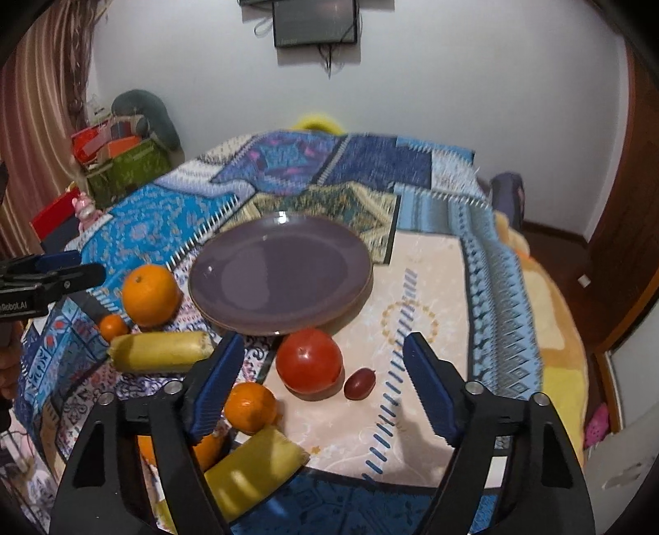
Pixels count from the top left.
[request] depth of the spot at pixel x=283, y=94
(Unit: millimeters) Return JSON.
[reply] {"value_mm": 1066}
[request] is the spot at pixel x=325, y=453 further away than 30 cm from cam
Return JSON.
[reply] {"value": false}
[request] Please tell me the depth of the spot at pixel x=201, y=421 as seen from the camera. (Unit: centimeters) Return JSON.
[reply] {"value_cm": 6.2}
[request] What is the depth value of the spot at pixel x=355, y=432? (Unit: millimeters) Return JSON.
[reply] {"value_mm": 155}
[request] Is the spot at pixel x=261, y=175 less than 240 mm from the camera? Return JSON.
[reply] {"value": false}
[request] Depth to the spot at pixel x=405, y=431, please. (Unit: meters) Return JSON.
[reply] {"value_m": 0.152}
